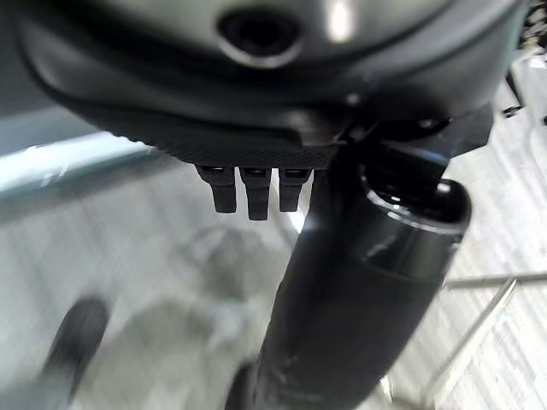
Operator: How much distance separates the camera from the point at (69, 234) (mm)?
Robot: The depth is 538 mm.
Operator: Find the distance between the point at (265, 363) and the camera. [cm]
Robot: About 8.6 cm.
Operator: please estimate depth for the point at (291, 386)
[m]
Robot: Maybe 0.082 m.
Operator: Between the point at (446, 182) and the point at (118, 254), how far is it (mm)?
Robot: Best guess: 635 mm.
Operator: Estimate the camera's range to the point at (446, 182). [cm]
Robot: Looks like 6.1 cm.
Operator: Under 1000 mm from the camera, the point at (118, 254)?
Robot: Yep.
